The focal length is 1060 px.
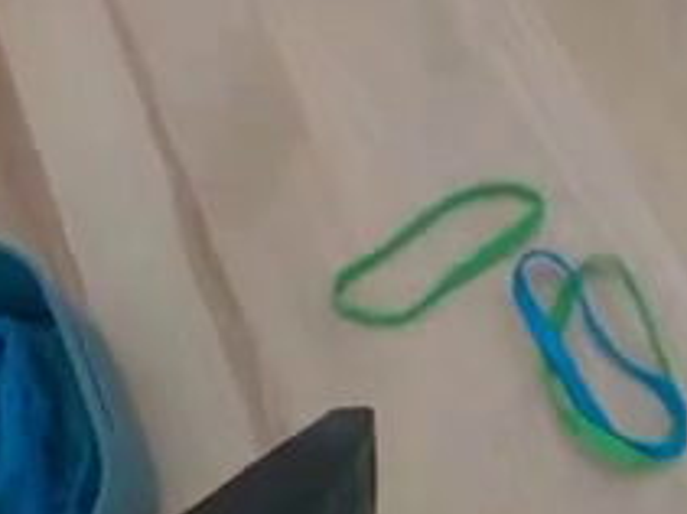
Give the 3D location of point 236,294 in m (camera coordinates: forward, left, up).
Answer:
(0.366, 0.035, -0.013)

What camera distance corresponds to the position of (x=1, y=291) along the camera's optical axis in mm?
348

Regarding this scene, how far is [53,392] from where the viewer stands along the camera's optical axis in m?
0.356

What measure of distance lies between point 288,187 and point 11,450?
12.3cm

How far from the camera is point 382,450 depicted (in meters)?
0.338

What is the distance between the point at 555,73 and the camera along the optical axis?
14.34 inches

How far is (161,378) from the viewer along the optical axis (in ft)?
1.190

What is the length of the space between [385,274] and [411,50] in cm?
8.4

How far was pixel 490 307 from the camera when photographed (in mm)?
344

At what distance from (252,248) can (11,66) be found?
0.124 meters

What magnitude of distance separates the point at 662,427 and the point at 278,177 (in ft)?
0.513

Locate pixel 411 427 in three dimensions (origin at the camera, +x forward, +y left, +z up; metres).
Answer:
(0.338, -0.023, -0.055)

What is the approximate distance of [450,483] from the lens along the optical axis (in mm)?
330

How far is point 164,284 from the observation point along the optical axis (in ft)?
1.224

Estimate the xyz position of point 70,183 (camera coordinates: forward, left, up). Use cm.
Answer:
(39.4, 9.6, 2.6)

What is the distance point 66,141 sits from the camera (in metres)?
0.399

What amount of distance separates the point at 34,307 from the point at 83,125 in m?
0.078
